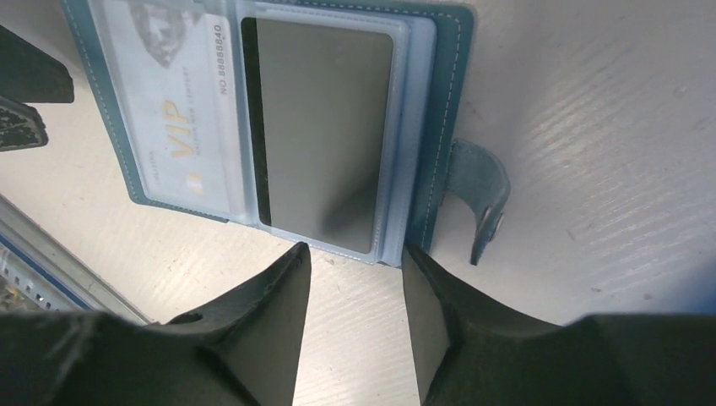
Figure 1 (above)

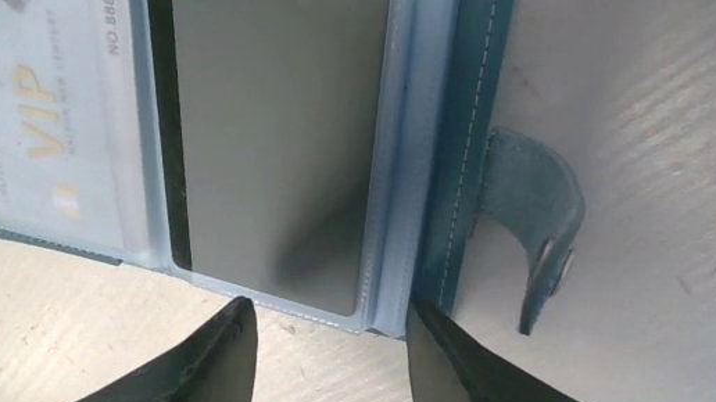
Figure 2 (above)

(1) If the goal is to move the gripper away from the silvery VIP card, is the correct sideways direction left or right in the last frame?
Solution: right
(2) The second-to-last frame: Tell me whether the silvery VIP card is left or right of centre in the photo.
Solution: left
